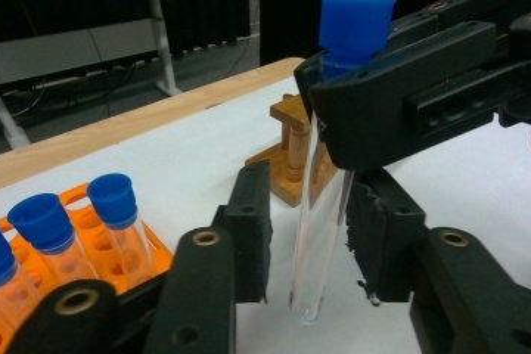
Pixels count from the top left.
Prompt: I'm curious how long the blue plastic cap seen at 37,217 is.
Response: 20 millimeters.

